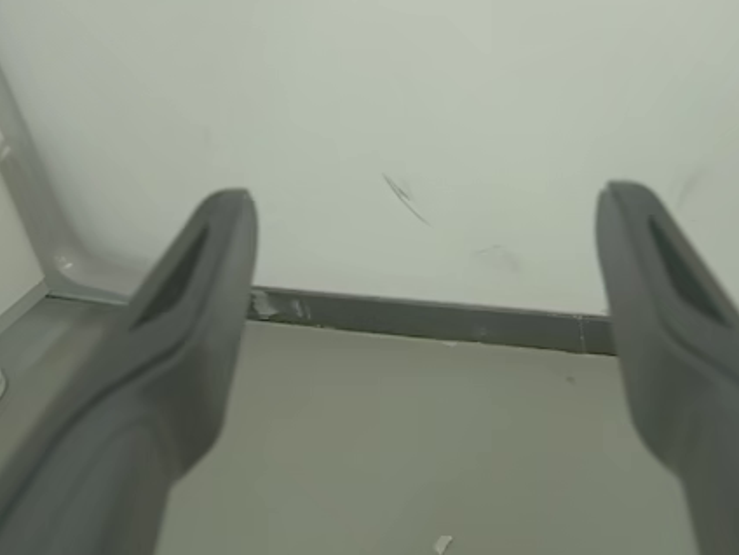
Who is nearer to the camera, the spot at pixel 556,407 or the spot at pixel 687,133? Format: JSON
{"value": "spot at pixel 687,133"}

From this vantage point, how far off is the spot at pixel 229,473, in cm? Format: JSON
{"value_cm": 79.9}

Camera-to-spot at pixel 487,417 range, in cm? Format: JSON
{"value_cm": 79.0}

I need to know which is nearer the camera, the spot at pixel 96,121 or the spot at pixel 581,123. Format: JSON
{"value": "spot at pixel 581,123"}

What's the distance from my viewpoint to the spot at pixel 288,137, in cm? Format: JSON
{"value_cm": 80.3}

